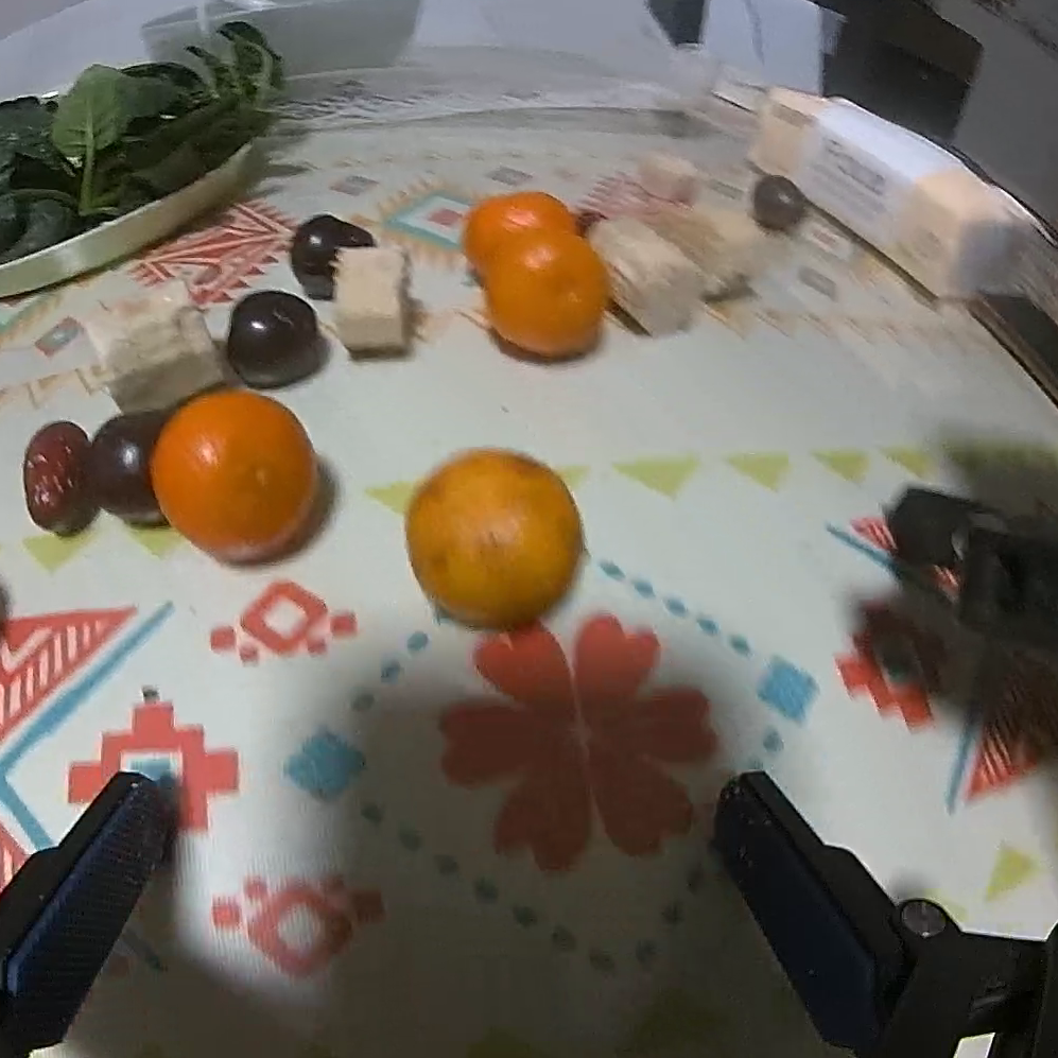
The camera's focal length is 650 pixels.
(1) To stop the dark round fruit near (275, 346) from being pushed sideways into the orange near (492, 523), which side of the dark round fruit near (275, 346) should a stopper go on, left or right, as the camera sees it?
Solution: Right
(2) From the camera's view, can you rule out the dark round fruit near (275, 346) being to the left of the orange near (492, 523)?
Solution: No
(3) Would the lens need a shorter focus distance for the orange near (492, 523) than for the dark round fruit near (275, 346)?
Solution: Yes
(4) In the OpenGL convention, where the camera looks down the negative z axis, which object has the more negative z value, the dark round fruit near (275, 346) or the orange near (492, 523)?
Solution: The dark round fruit
